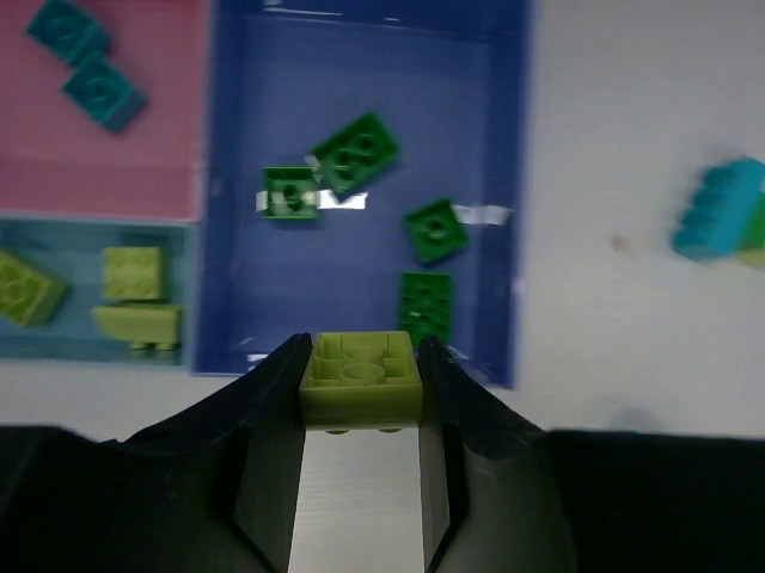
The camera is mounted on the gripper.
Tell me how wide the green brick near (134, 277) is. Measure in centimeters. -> 3.5 centimeters.
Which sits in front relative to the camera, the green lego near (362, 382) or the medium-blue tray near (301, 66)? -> The green lego.
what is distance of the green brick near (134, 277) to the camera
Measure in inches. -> 10.9 inches.
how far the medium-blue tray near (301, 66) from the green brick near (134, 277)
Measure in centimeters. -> 16.9 centimeters.
